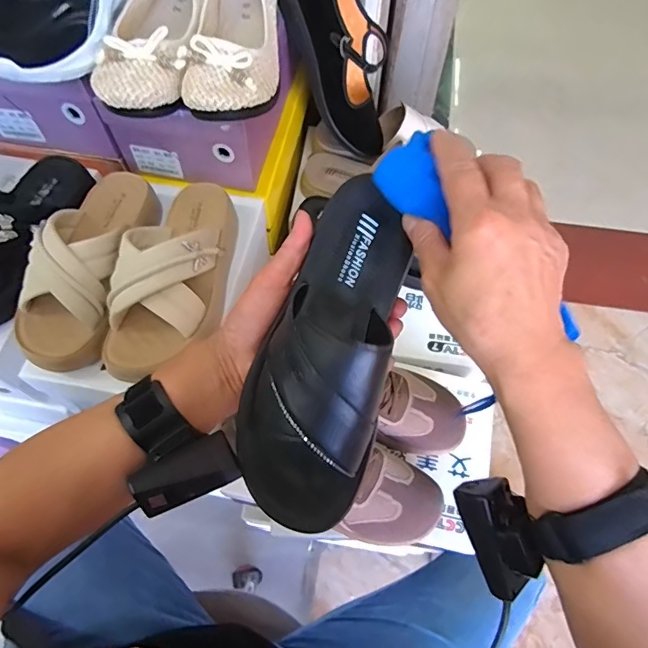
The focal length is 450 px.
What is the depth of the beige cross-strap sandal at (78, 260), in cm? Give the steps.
Edge pixels: (123, 171), (38, 367)
Physical size ≈ 22.1 cm
Size in pixels = √((123 - 38)² + (367 - 171)²) = 214 px
Depth = focal length · physical size / size in pixels = 450 · 22.1 / 214 = 46.5 cm
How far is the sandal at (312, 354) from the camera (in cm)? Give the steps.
Edge pixels: (370, 175), (276, 523)
Physical size ≈ 22.7 cm
Size in pixels = √((370 - 276)² + (523 - 175)²) = 360 px
Depth = focal length · physical size / size in pixels = 450 · 22.7 / 360 = 28.4 cm
